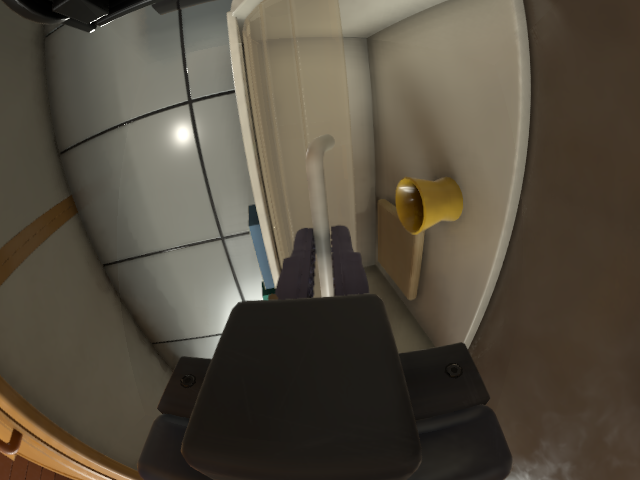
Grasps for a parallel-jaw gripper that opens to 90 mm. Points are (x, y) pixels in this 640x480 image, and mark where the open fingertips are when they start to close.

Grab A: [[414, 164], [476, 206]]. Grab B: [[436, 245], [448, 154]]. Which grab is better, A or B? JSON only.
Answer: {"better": "B", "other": "blocked"}

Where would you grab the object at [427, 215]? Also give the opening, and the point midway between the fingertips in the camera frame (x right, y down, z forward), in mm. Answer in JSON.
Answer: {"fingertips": [[435, 152], [435, 243]], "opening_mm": 82, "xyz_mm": [101, -35, 206]}

